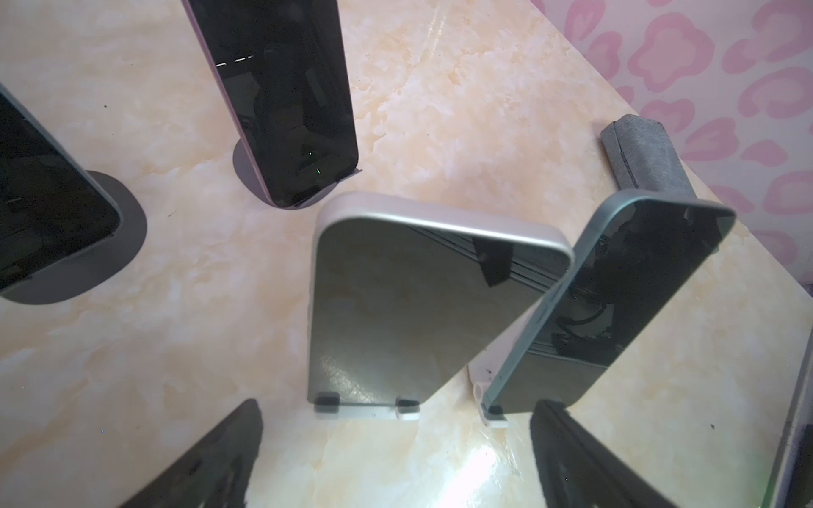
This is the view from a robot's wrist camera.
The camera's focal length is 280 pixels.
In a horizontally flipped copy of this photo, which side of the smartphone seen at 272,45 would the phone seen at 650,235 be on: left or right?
left
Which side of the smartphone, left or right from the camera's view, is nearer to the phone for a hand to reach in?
right
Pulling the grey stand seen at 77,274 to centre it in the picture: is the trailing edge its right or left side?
left
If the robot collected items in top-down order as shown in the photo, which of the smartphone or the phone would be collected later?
the phone
